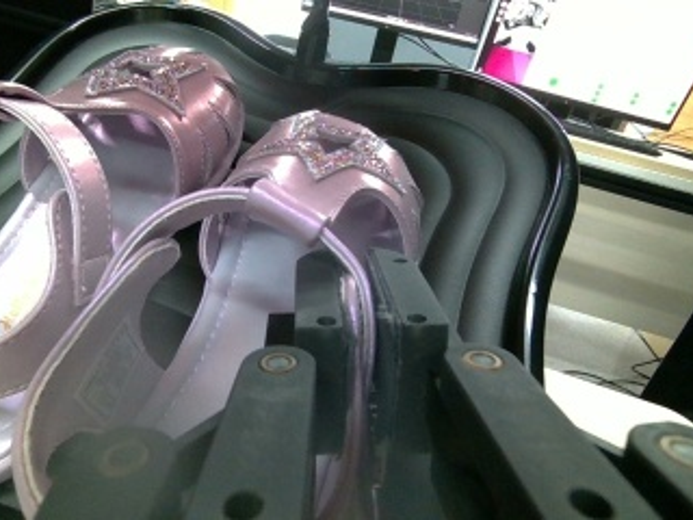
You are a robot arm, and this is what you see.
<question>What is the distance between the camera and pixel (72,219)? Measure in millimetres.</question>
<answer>113</answer>
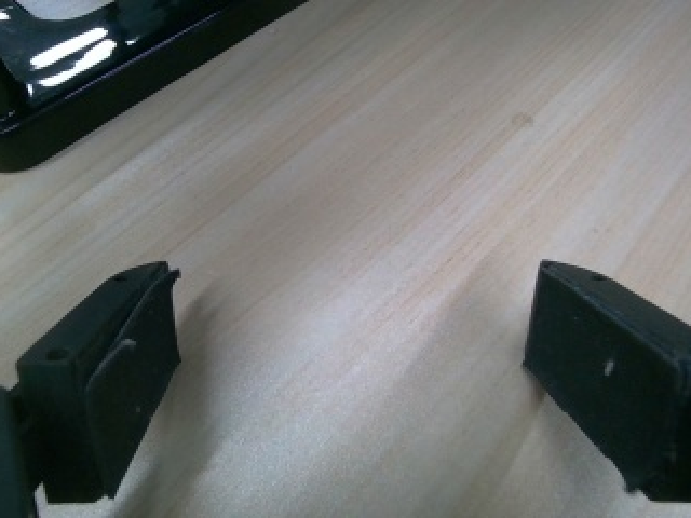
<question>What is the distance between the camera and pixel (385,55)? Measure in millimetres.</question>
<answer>155</answer>
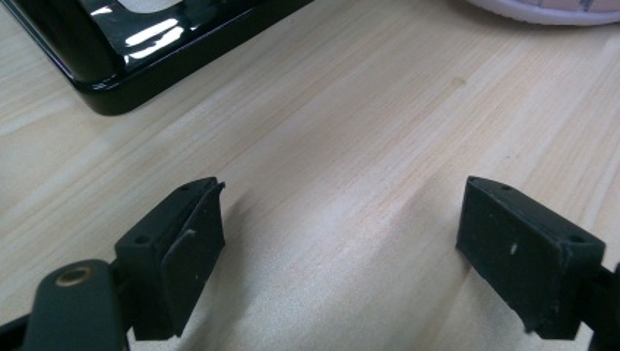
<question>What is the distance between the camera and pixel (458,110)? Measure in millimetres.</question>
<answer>133</answer>
